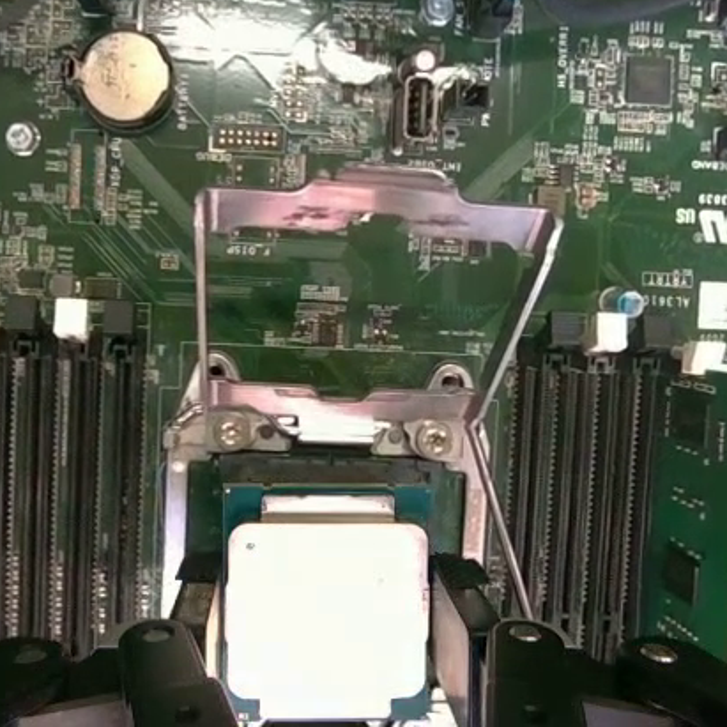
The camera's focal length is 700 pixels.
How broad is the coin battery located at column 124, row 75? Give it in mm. 22 millimeters
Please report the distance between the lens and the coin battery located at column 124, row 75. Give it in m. 0.156 meters
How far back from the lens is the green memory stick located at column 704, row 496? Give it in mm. 147 millimeters
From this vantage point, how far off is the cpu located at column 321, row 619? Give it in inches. 5.6 inches
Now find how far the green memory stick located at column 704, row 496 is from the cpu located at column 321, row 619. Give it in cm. 8.5 centimeters
